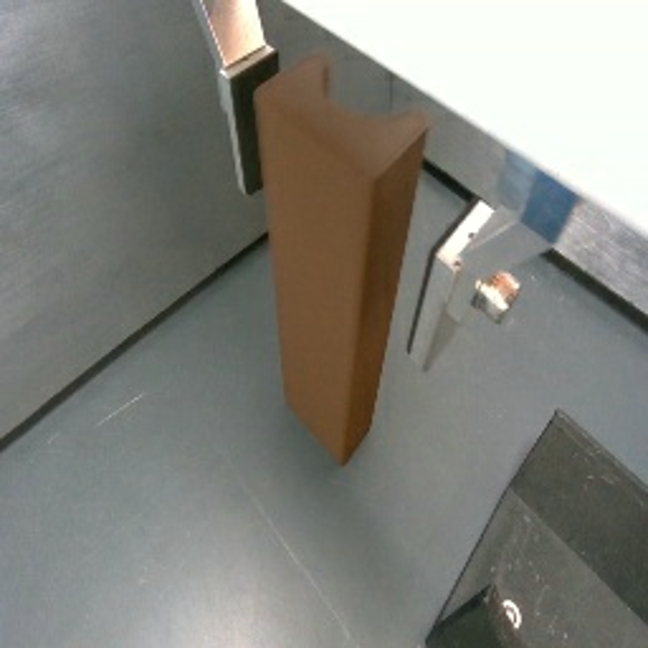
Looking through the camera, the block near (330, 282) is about 142 mm away.
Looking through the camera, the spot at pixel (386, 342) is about 183 mm away.
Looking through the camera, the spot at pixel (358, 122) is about 117 mm away.
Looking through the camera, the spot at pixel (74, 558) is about 197 mm away.
